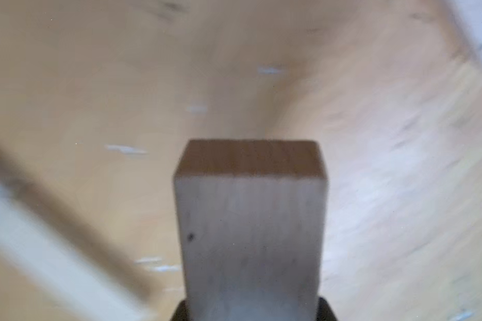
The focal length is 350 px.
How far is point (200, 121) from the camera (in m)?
0.151
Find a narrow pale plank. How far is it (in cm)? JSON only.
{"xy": [248, 186], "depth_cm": 6.9}
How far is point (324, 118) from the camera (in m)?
0.141
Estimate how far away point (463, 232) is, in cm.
14.7
